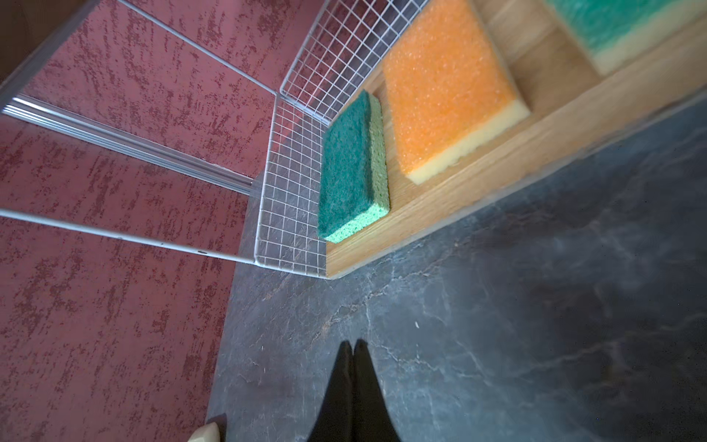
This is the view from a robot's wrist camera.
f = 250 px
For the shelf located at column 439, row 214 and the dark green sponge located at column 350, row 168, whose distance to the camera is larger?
Of the two, the shelf located at column 439, row 214 and the dark green sponge located at column 350, row 168, the farther is the dark green sponge.
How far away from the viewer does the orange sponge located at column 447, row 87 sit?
Looking through the camera, the orange sponge located at column 447, row 87 is about 141 mm away.
